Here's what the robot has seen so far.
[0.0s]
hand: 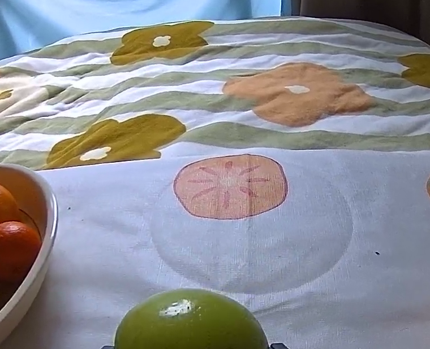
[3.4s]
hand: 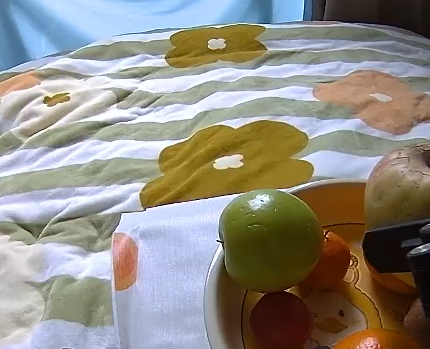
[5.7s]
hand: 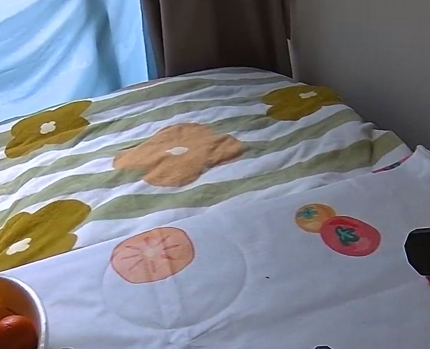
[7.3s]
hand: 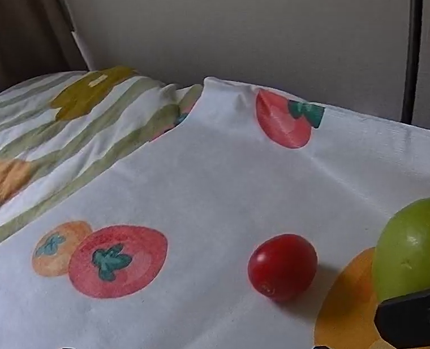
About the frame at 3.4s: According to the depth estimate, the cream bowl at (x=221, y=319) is 199 millimeters from the camera.
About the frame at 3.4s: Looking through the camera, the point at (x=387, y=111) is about 806 millimeters away.
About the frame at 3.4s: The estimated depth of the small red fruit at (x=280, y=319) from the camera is 203 millimeters.
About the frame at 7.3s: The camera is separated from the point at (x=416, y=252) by 129 millimeters.
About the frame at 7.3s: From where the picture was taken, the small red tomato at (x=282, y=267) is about 181 millimeters away.
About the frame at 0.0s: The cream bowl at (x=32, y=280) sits 196 millimeters from the camera.
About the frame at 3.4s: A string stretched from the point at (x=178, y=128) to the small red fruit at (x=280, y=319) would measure 622 millimeters.
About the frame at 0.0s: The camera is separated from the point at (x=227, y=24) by 1138 millimeters.
